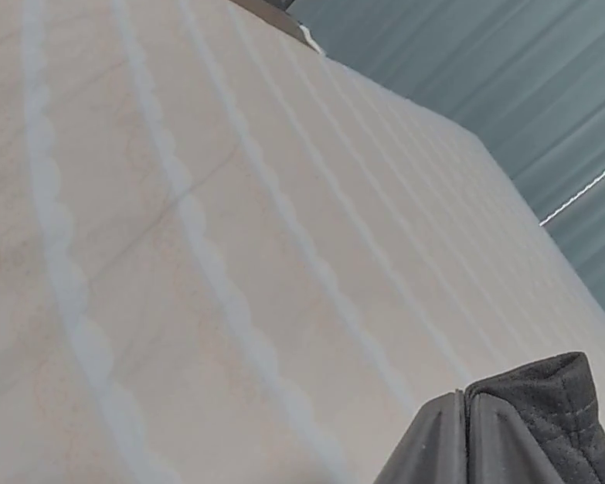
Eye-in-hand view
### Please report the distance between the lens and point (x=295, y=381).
Point (x=295, y=381) sits about 0.214 m away.

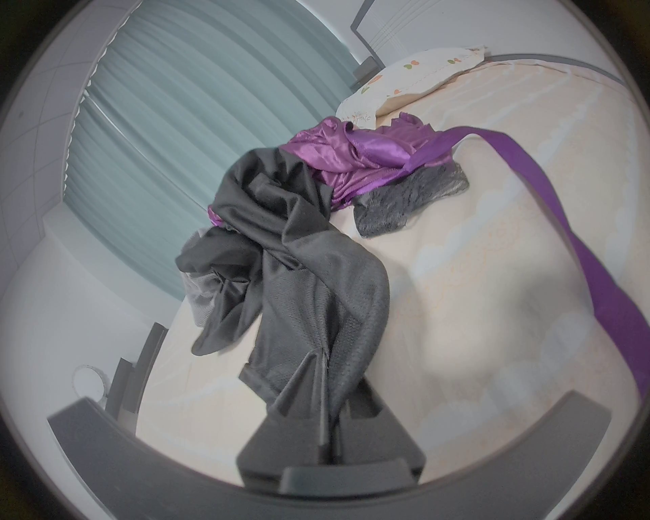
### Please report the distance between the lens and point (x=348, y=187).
Point (x=348, y=187) sits about 0.185 m away.

